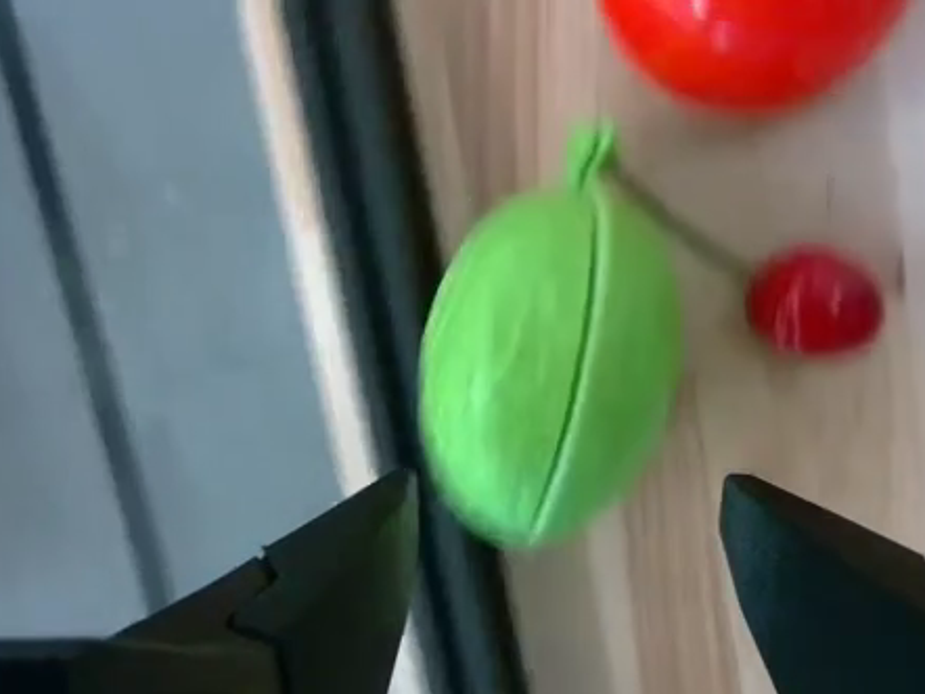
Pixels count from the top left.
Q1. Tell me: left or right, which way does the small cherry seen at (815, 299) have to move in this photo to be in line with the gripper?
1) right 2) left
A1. 2)

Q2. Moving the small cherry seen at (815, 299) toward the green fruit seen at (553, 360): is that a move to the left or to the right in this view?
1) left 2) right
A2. 1)

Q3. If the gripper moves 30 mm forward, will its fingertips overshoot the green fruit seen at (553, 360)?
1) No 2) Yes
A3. 2)

